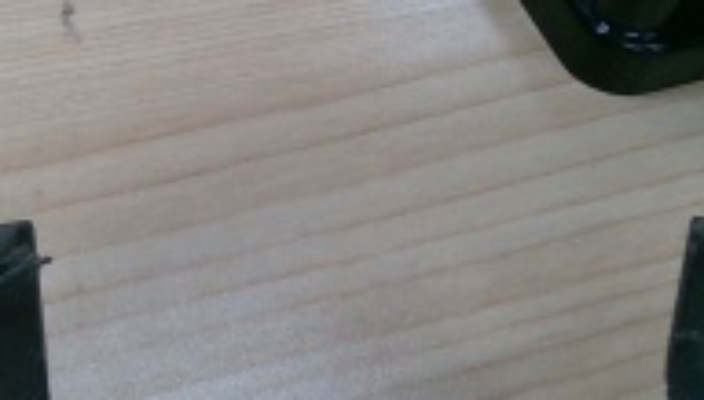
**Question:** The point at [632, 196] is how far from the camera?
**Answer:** roughly 0.159 m

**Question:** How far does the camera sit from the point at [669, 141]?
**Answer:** roughly 0.168 m

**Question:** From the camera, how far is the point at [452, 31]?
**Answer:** roughly 0.182 m

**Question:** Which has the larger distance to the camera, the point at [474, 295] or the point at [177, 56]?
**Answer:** the point at [177, 56]

